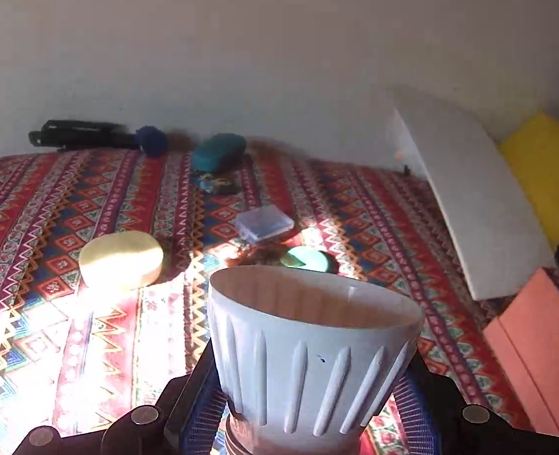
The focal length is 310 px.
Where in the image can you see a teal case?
[218, 152]

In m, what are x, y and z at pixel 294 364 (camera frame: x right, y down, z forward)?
(0.003, 0.031, 0.065)

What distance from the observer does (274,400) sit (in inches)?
2.77

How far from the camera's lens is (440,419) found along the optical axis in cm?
5.9

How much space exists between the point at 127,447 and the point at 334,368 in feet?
0.192

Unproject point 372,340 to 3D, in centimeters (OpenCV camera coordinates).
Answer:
(2.0, 2.5, 6.3)

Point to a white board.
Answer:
[468,197]

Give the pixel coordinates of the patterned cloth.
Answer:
[66,227]

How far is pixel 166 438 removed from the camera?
66 millimetres

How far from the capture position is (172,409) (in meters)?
0.073

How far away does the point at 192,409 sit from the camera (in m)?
0.074

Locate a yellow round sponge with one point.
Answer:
(122, 259)

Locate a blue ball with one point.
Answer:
[152,141]

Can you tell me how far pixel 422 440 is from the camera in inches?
2.37

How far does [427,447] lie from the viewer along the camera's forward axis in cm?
5.5

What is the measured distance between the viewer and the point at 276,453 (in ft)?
0.254

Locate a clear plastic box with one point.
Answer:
[265, 223]
